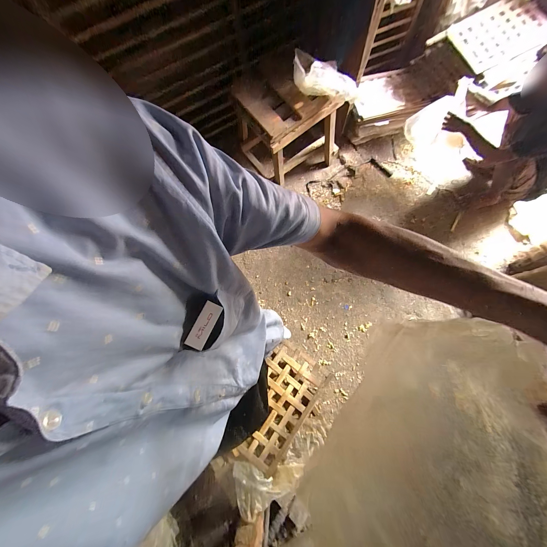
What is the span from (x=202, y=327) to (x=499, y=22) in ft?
7.134

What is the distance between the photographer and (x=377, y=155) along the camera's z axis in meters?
1.747

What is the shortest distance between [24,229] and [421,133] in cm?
192.4

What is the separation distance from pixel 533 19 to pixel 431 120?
71.5 centimetres

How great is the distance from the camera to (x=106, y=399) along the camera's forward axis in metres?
0.183

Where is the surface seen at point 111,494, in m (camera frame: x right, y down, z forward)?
(-0.148, 0.202, 0.213)

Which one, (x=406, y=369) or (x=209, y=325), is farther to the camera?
(x=406, y=369)

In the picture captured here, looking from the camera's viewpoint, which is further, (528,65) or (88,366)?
(528,65)

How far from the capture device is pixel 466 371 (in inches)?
14.38

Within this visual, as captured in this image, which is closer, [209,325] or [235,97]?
[209,325]

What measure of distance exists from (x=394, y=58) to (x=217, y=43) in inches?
45.73

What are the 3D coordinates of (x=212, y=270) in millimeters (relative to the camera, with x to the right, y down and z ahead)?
(-63, -3, 243)

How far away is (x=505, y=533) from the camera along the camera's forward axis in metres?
0.303

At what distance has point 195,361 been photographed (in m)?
0.303

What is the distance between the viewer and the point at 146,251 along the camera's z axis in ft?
0.628

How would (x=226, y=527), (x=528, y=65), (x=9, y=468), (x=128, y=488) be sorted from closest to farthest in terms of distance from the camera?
1. (x=9, y=468)
2. (x=128, y=488)
3. (x=226, y=527)
4. (x=528, y=65)

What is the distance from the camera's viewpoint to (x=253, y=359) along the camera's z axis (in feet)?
1.471

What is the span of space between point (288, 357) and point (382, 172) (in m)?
1.477

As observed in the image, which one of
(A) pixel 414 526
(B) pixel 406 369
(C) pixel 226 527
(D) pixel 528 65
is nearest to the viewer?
(A) pixel 414 526

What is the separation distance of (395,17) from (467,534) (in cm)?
203.2

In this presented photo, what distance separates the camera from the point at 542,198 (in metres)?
1.412

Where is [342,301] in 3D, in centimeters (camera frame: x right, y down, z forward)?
(45.4, 18.6, 153.1)

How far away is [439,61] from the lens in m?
1.377
